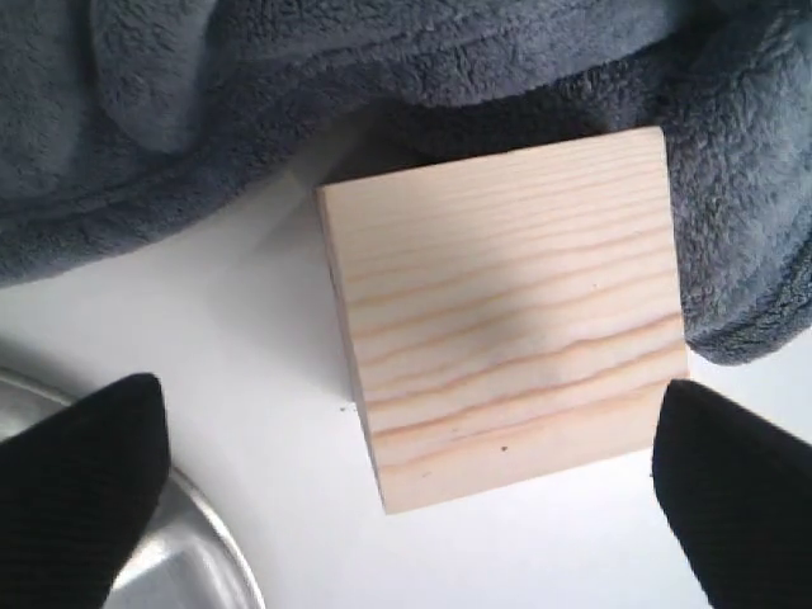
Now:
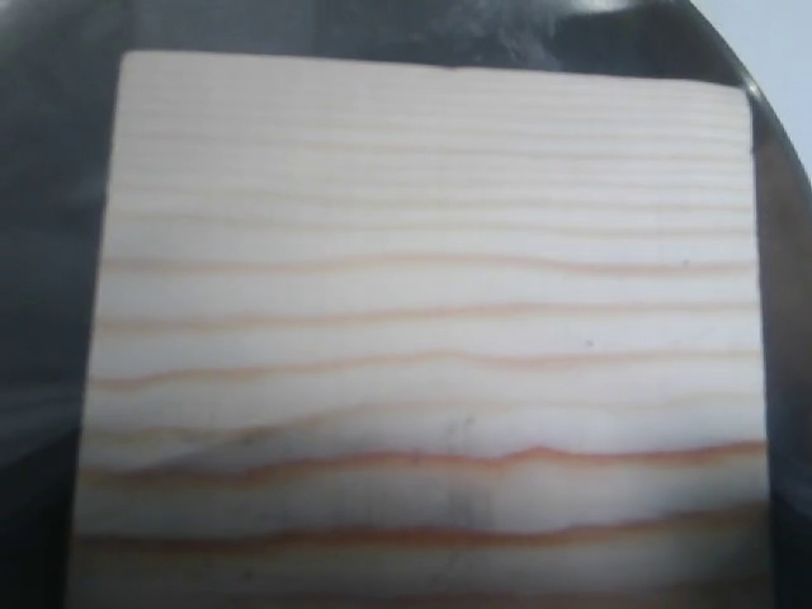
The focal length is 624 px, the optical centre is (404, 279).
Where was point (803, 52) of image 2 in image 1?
[264, 401]
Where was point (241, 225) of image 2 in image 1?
out of view
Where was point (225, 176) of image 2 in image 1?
out of view
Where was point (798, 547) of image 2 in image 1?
on the gripper
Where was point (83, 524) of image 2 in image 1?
on the gripper
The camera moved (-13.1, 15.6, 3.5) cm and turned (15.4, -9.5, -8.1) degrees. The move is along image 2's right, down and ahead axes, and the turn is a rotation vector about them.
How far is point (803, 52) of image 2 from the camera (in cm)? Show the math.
In image 1: (264, 401)
Lens distortion: small
Corrected for the turn = (264, 401) rotated by (-15.4, 9.5, 8.1) degrees = (333, 567)
Shift in y = 567 - 52 = 515 px
Pixels from centre = 567 - 279 = 288 px
Depth = (focal length * move down - pixels from centre * move ahead) / shift = (624 * 15.6 - 288 * 3.5) / 515 = (9734.4 - 1008) / 515 = 8726.4 / 515 = 16.9 cm
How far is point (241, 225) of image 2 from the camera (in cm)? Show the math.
In image 1: out of view, so can't triangulate
Depth by eye ~ 6.8 cm
